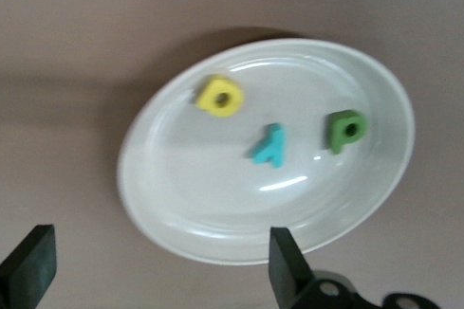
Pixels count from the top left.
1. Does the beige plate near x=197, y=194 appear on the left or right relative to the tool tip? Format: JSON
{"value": "right"}
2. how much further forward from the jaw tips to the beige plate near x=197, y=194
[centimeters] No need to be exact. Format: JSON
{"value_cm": 11}
